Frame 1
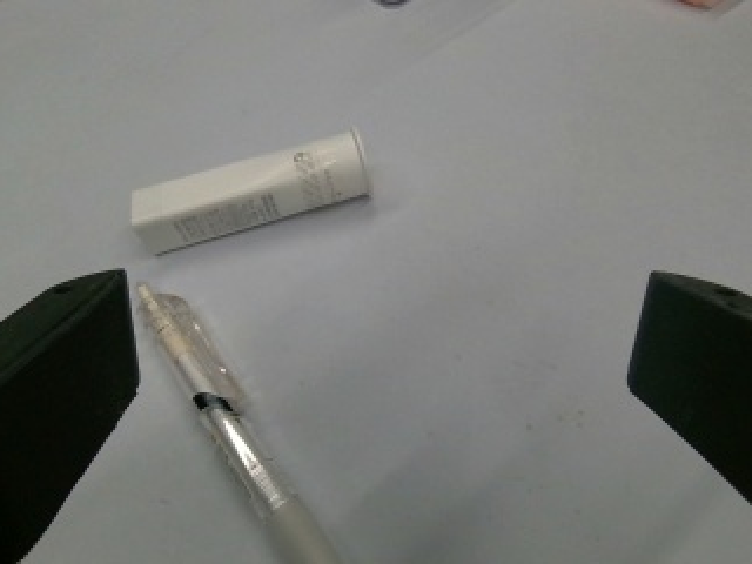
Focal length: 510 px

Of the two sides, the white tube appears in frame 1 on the left.
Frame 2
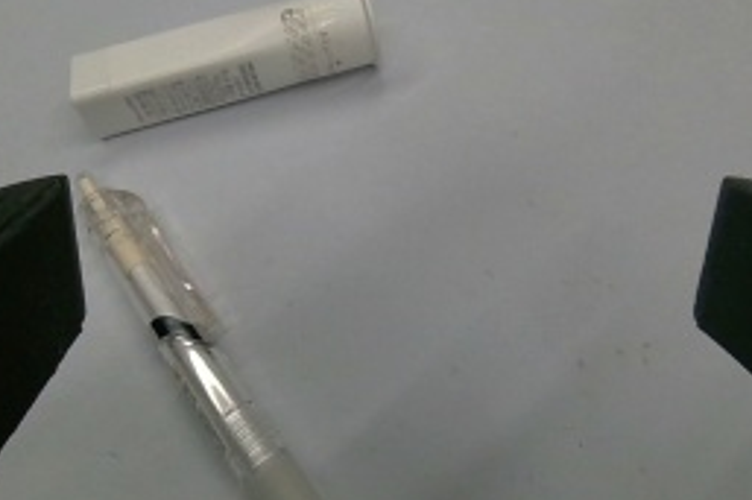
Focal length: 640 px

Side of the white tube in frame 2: left.
